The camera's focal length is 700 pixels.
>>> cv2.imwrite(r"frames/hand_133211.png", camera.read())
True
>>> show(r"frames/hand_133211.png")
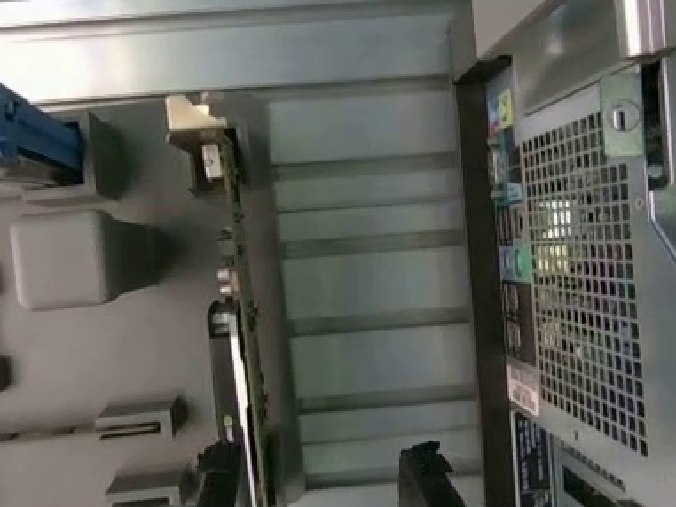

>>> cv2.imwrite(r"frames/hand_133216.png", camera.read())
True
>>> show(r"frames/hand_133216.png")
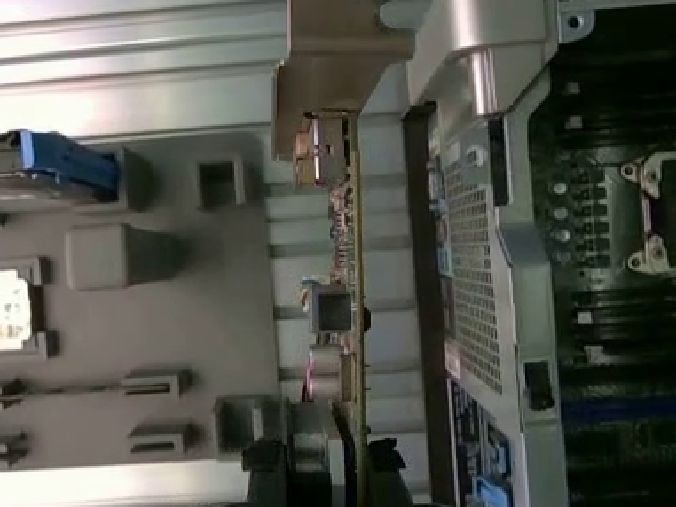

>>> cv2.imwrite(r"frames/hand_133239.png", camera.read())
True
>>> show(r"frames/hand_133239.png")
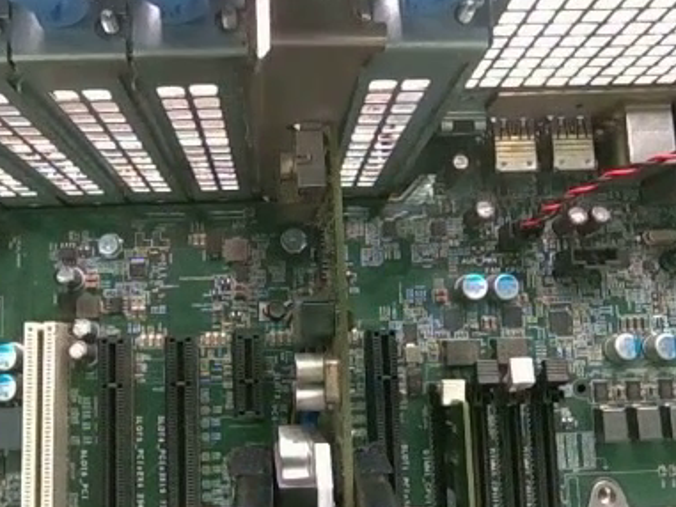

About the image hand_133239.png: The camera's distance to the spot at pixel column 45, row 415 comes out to 196 mm.
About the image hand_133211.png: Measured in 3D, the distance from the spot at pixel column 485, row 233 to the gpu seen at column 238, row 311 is 134 mm.
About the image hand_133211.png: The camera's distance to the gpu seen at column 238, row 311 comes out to 272 mm.
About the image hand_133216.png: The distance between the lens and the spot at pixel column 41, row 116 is 445 mm.
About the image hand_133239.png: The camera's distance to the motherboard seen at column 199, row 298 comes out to 218 mm.
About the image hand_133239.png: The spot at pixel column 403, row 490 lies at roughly 212 mm from the camera.
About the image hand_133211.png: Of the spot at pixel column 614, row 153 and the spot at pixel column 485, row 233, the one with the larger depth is the spot at pixel column 485, row 233.
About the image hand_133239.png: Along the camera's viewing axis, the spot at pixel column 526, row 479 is 215 mm out.
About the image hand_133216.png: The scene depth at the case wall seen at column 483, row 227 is 319 mm.
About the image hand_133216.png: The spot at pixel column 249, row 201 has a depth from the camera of 445 mm.
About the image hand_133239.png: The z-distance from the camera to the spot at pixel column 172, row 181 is 197 mm.
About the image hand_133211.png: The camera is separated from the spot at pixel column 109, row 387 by 340 mm.
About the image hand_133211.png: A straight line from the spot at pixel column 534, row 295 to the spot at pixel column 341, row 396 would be 113 mm long.
